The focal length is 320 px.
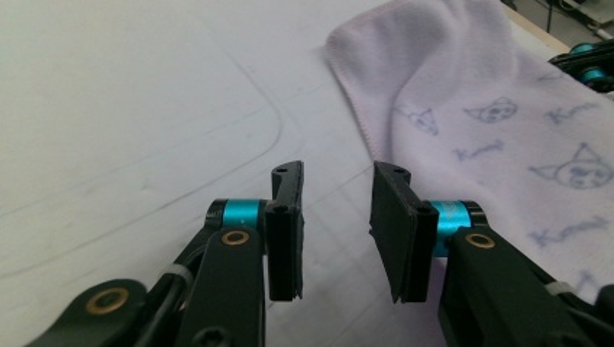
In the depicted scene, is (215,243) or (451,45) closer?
(215,243)

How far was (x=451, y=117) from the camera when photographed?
18.4cm

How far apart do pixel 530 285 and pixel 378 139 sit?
12.6 cm

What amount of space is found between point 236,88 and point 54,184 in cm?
9.5

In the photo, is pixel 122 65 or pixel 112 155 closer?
pixel 112 155

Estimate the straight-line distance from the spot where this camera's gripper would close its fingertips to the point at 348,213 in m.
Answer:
0.036

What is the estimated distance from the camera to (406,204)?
0.254 feet

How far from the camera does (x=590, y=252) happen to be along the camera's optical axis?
12.4 cm

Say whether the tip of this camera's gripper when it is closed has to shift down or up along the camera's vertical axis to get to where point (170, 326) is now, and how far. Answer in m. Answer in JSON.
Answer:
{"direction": "down", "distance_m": 0.021}

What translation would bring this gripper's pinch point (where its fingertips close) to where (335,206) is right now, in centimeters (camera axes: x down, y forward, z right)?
(0.8, 3.4, 0.3)

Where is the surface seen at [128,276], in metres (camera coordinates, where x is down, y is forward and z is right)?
(0.036, 0.108, -0.062)

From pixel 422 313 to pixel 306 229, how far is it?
0.186 feet

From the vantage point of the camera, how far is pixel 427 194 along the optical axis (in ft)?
0.449

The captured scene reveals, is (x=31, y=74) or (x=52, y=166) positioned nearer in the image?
(x=52, y=166)

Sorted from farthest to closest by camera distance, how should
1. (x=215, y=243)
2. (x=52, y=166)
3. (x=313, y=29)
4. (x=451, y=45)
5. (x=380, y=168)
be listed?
(x=313, y=29)
(x=451, y=45)
(x=52, y=166)
(x=380, y=168)
(x=215, y=243)

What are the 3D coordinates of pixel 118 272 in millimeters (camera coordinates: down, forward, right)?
(34, 108, -66)

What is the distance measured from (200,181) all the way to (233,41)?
0.107 m

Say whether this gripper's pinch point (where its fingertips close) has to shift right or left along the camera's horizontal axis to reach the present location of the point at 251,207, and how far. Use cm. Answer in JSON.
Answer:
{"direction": "left", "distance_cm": 2.4}

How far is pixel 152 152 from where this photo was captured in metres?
0.138

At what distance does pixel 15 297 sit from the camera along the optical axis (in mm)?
97

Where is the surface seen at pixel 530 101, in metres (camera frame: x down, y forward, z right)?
(-0.042, 0.183, 0.131)

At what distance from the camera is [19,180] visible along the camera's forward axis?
0.385 ft

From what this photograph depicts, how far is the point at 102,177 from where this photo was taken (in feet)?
0.413

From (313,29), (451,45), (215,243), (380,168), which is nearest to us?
(215,243)

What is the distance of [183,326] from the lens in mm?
49

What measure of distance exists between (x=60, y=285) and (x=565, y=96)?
0.837 feet
